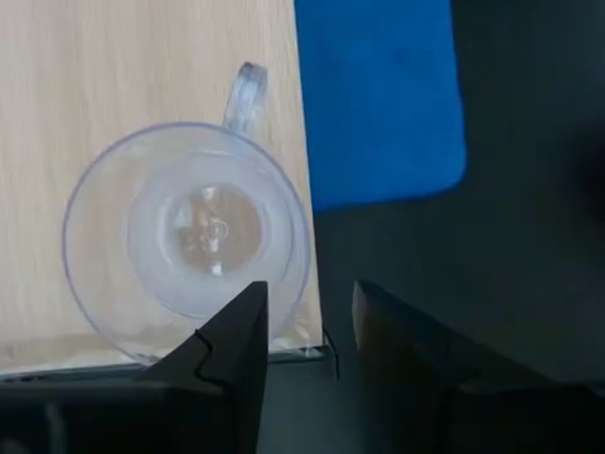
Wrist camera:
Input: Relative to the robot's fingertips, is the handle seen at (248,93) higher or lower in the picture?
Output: In the picture, the handle seen at (248,93) appears higher than the robot's fingertips.
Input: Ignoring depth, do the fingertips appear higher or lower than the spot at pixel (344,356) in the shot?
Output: The fingertips are higher in the shot.
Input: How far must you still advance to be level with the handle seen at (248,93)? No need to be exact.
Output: Only counting the approach direction, the handle seen at (248,93) is forward of the fingertip plane by 0.10 metres.
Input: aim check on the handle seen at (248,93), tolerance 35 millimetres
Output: No.
